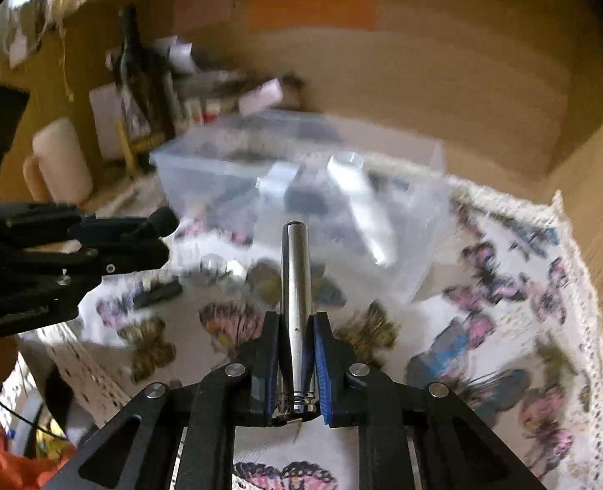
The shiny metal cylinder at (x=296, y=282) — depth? 4.9 in
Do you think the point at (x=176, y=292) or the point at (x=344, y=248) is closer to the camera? the point at (x=176, y=292)
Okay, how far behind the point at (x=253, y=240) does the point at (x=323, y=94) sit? 5.4 in
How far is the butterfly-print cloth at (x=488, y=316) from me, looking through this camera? 6.5 in
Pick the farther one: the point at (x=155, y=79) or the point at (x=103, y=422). the point at (x=155, y=79)
